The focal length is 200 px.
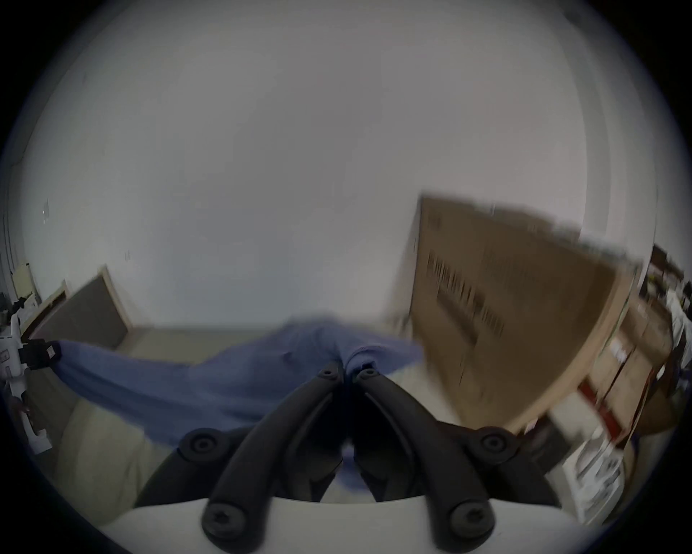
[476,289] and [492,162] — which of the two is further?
[492,162]

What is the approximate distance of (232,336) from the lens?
736mm

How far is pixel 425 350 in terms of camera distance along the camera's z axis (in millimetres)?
652

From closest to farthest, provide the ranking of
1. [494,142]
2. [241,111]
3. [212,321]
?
1. [241,111]
2. [494,142]
3. [212,321]

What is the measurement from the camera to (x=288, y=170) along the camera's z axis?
545 millimetres

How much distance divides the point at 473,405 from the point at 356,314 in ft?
1.723

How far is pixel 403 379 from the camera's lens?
54.4cm

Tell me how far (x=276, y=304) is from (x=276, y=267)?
0.151 metres

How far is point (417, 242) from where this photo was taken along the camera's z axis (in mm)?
681

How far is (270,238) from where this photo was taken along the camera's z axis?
0.626 metres

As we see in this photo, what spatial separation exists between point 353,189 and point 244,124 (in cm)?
40.6

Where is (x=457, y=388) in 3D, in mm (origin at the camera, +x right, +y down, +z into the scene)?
(293, 294, 435)

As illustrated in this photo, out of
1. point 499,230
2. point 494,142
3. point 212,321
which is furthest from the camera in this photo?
point 212,321

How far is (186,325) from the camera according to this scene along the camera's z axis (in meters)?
0.736

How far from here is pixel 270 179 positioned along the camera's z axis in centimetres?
54.8

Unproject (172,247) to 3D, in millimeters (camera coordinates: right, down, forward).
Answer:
(-654, -113, 584)

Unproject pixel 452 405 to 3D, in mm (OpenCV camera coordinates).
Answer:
(290, 349, 437)

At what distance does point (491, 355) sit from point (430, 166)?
58.0cm

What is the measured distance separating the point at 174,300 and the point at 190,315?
0.316 feet

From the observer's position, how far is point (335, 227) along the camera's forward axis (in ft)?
2.087

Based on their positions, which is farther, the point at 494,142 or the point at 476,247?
the point at 494,142

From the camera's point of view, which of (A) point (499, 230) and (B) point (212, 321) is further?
(B) point (212, 321)

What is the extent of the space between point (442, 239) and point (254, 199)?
565 mm
